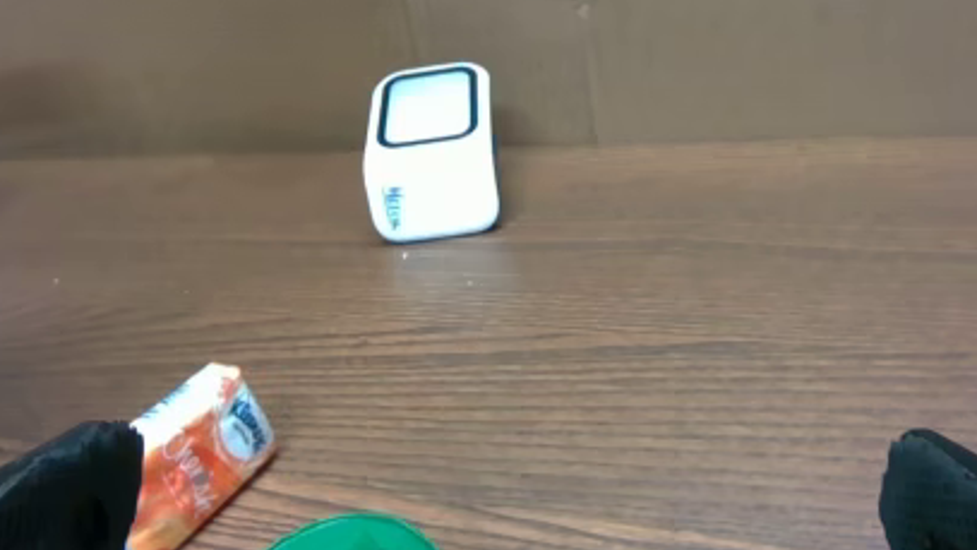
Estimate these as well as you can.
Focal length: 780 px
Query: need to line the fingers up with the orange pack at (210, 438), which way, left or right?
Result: left
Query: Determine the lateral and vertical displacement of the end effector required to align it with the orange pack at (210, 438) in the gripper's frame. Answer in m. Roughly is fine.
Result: 0.13 meters left; 0.17 meters down
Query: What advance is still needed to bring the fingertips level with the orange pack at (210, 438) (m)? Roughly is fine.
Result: 0.19 meters
